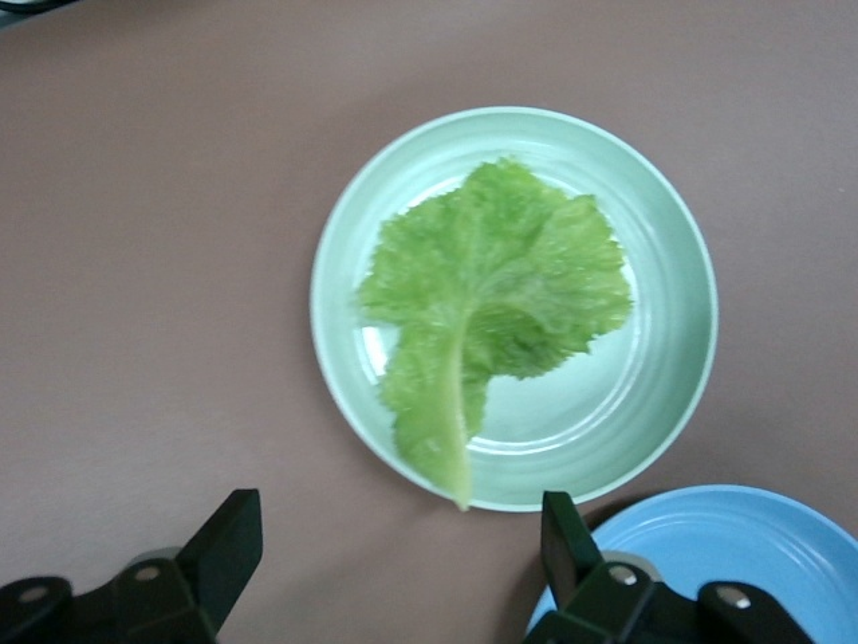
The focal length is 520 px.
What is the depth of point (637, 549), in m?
0.25
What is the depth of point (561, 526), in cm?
12.9
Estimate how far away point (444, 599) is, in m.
0.26
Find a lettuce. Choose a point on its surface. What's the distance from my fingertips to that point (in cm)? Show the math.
Where the fingertips would meet: at (400, 524), depth: about 16.4 cm
Lettuce: at (488, 287), depth: about 25.2 cm
Ahead = object depth - fingertip depth = 25.2 - 16.4 = 8.8 cm
Right of the fingertips: about 3.7 cm
Down from the fingertips: about -8.2 cm
Distance = sqrt(ahead^2 + right^2 + down^2) = sqrt(8.8^2 + 3.7^2 + (-8.2)^2) = 12.6 cm
